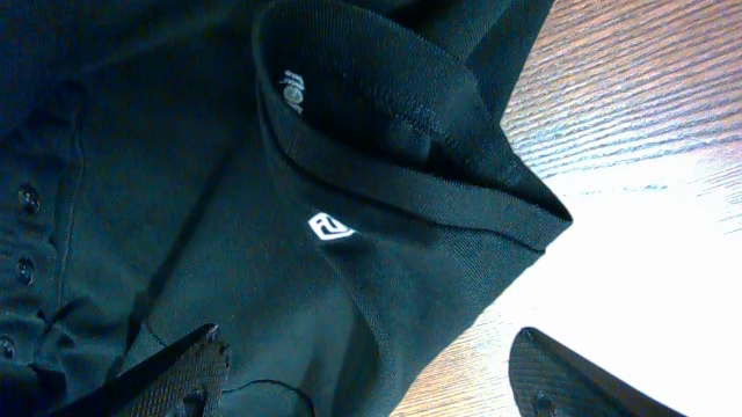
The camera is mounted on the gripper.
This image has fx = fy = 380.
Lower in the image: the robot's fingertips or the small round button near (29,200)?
the robot's fingertips
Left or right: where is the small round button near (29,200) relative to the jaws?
left
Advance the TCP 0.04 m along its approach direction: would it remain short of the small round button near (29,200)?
yep
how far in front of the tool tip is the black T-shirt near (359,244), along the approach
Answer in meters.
around 0.041 m
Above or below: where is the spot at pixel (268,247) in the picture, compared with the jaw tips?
above
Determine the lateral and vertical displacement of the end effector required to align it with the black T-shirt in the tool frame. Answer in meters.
0.003 m left; 0.006 m up
